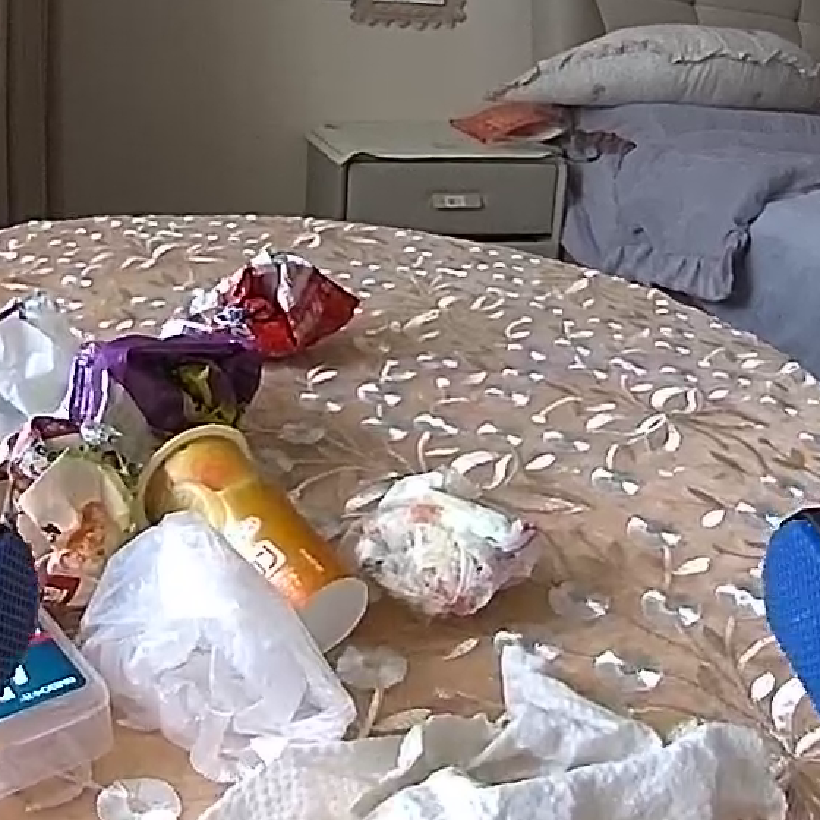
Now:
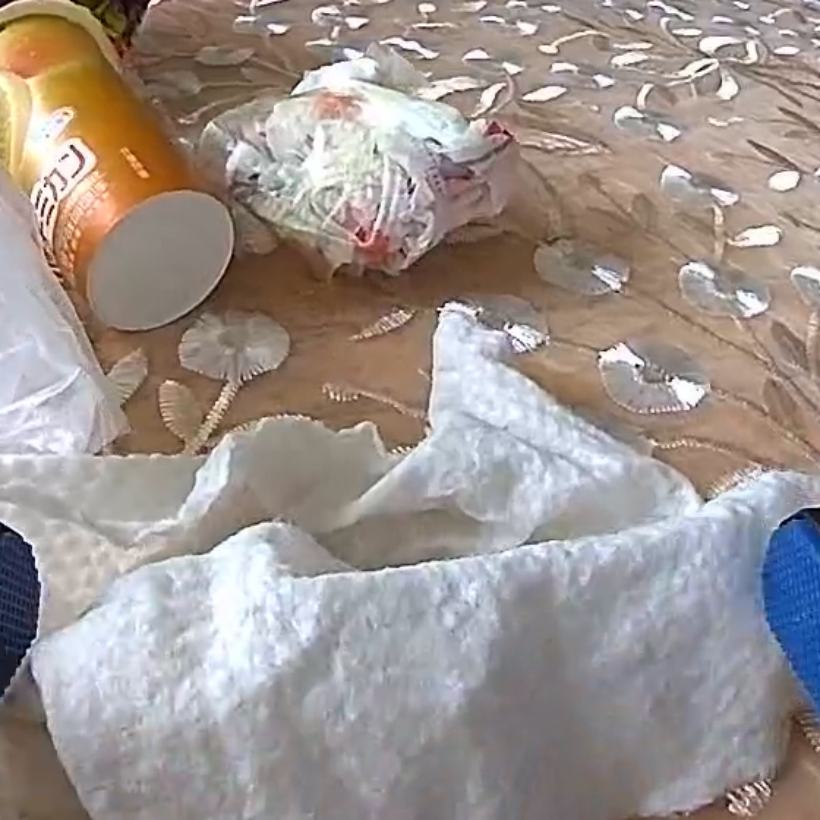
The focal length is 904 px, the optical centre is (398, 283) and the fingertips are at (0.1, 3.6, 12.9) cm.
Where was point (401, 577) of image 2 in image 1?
[529, 785]
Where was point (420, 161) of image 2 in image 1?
[484, 552]
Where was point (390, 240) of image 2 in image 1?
[465, 599]
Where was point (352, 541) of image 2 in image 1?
[478, 773]
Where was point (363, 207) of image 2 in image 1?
[450, 580]
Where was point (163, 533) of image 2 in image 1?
[391, 778]
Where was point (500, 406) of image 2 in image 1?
[548, 699]
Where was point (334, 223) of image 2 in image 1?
[431, 590]
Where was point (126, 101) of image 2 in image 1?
[287, 508]
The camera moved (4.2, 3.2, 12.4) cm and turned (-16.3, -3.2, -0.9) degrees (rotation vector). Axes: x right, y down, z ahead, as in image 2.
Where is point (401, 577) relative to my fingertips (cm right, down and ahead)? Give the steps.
Same point in image 1: (529, 785)
Lens distortion: too large to triangulate
Estimated depth ≈ 9.5 cm
Right of the camera = (x − centre x) × depth ÷ focal length = (401 − 398) × 9.5 ÷ 904 = 0.0 cm
Down from the camera = (y − centre y) × depth ÷ focal length = (577 − 283) × 9.5 ÷ 904 = 3.1 cm
From the fingertips = (right, down, depth) − fingertips = (0.0, 3.1, 9.5) − (0.1, 3.6, 12.9) = (-0.1, -0.5, -3.4) cm
Is that point where the fingertips would close? maybe
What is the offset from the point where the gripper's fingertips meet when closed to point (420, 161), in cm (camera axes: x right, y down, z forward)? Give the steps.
Same point in image 1: (484, 552)
Lens distortion: too large to triangulate
Estimated depth ≈ 19.4 cm
Right of the camera = (x − centre x) × depth ÷ focal length = (420 − 398) × 19.4 ÷ 904 = 0.5 cm
Down from the camera = (y − centre y) × depth ÷ focal length = (161 − 283) × 19.4 ÷ 904 = -2.6 cm
From the fingertips = (right, down, depth) − fingertips = (0.5, -2.6, 19.4) − (0.1, 3.6, 12.9) = (0.4, -6.2, 6.5) cm
Is that point where the fingertips would close? no
